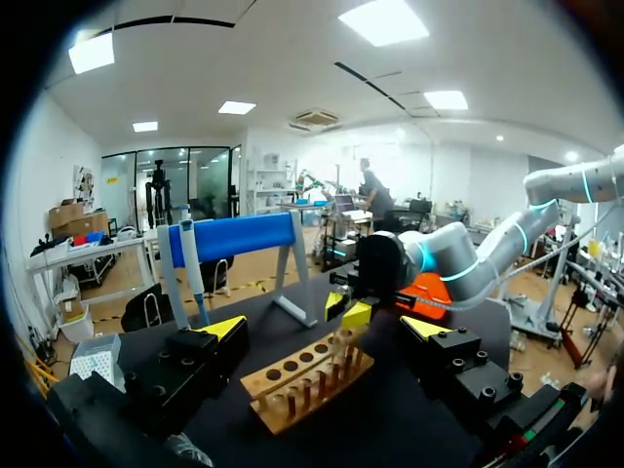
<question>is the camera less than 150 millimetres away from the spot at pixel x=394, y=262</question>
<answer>no</answer>
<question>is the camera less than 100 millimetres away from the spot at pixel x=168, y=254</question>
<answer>no</answer>
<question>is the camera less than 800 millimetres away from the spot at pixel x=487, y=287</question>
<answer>yes</answer>
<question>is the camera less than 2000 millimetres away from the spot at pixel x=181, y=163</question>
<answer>no</answer>
